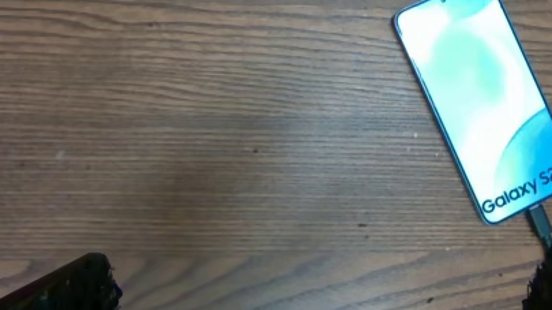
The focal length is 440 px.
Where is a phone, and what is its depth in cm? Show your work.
Pixel: (483, 92)
Opposite edges: (438, 121), (535, 78)
Span in pixels = √((535 − 438)² + (121 − 78)²) = 106 px
Real span ≈ 7.5 cm
Depth = focal length × real span / span in pixels = 440 × 7.5 / 106 = 31.1 cm
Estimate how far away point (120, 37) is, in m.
0.281
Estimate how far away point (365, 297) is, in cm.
29.3
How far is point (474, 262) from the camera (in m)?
0.302
